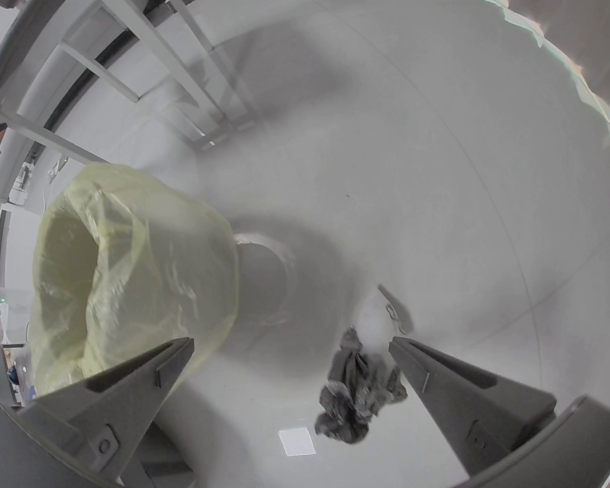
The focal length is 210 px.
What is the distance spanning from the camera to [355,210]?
0.331 meters

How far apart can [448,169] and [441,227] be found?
10.2 cm

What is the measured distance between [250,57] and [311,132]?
1.135 ft

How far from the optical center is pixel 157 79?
0.539 meters

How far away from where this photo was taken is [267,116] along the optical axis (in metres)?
0.394

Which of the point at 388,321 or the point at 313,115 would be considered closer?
the point at 388,321

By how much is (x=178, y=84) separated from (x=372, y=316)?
0.801m

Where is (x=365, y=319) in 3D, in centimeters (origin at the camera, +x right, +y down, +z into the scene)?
(7.9, 9.7, 26.3)

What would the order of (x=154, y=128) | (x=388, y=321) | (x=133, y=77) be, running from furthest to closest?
(x=133, y=77), (x=154, y=128), (x=388, y=321)

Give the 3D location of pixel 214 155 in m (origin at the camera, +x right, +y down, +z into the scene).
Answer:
(-0.193, -0.189, 0.408)

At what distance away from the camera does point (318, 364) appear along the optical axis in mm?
309

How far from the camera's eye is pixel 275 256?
348 millimetres

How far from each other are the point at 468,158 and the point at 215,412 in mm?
659

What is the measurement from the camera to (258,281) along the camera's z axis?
348mm

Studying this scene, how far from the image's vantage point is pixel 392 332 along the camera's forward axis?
0.246 meters

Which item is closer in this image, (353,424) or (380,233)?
(353,424)

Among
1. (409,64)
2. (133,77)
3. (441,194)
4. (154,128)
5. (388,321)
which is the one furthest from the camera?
(133,77)

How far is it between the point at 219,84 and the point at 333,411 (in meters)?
0.676

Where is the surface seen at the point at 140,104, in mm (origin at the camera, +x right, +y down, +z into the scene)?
(-578, -497, 532)

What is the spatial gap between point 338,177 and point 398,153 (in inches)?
4.42

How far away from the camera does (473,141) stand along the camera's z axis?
30.2cm

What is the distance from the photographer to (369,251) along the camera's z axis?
319 millimetres

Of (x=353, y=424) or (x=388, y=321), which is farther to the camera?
(x=388, y=321)
